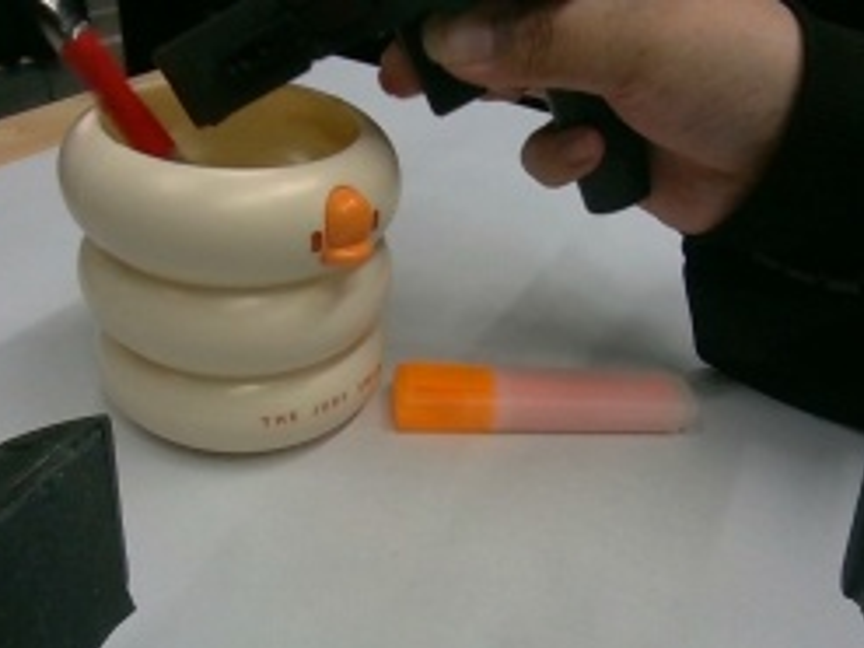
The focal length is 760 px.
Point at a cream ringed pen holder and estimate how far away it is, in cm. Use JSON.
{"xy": [236, 264], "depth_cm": 20.8}
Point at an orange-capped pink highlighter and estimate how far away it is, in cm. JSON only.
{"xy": [452, 397], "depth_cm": 27.5}
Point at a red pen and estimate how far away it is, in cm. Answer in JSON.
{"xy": [82, 47], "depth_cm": 20.8}
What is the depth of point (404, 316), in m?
0.339
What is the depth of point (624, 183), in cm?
24.7
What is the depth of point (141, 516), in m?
0.237
